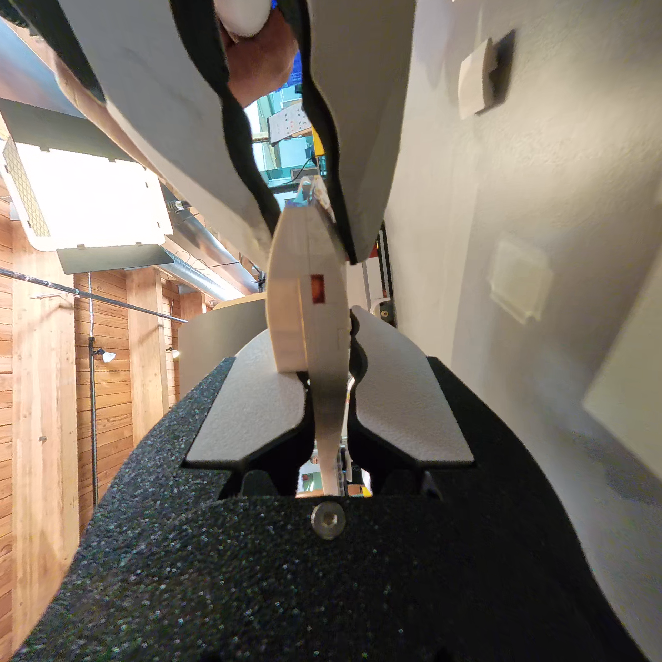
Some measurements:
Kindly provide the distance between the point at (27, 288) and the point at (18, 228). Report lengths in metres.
Approximately 0.56 metres.

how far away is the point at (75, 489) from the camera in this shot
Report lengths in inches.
87 inches or so.

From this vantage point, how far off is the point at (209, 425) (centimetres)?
It's 7 centimetres away.

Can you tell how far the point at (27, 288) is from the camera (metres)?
Roughly 2.25 metres.

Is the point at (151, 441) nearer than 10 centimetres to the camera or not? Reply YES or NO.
YES.

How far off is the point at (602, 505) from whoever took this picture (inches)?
I'd estimate 3 inches.

